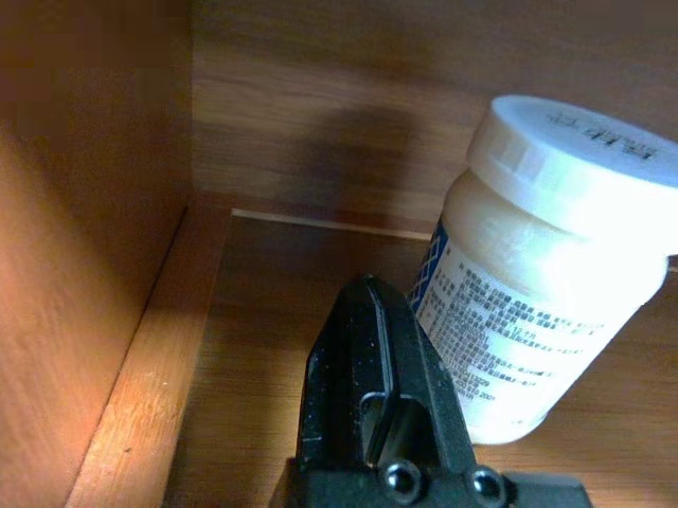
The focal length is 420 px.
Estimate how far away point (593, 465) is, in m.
0.14
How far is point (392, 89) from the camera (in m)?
0.19
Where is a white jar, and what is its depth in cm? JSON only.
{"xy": [554, 238], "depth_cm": 9.3}
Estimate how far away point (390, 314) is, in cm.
8.8
